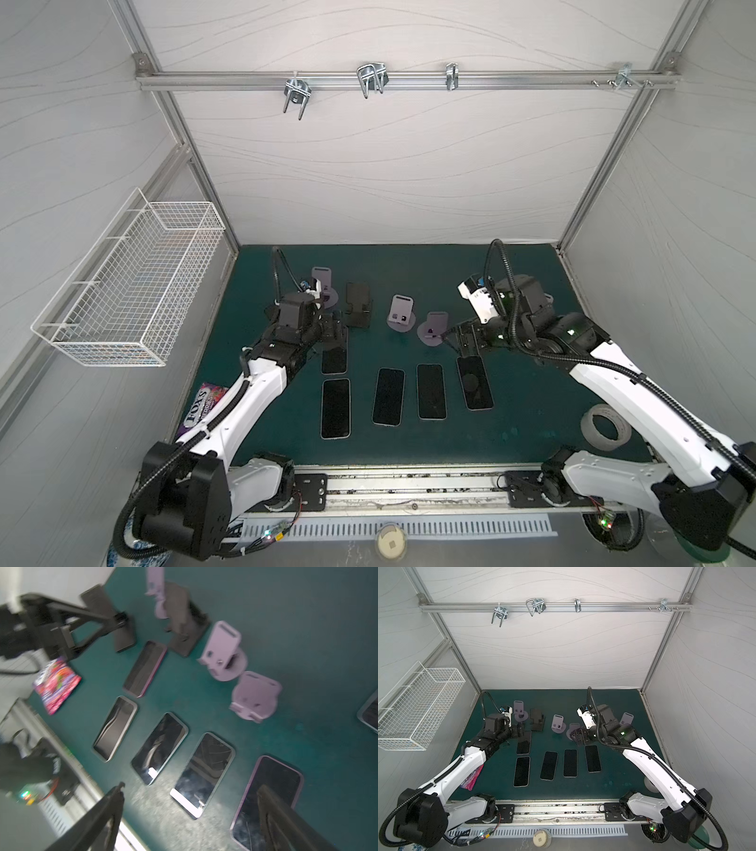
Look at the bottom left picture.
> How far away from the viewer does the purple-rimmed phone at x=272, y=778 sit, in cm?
approximately 28.0 cm
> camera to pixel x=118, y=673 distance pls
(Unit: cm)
approximately 45.8 cm
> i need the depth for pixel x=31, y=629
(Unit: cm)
approximately 21.0 cm
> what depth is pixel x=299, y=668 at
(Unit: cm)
approximately 31.5 cm
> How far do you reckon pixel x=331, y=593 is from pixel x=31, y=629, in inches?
approximately 21.4 in
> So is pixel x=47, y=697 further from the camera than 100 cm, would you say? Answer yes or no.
no
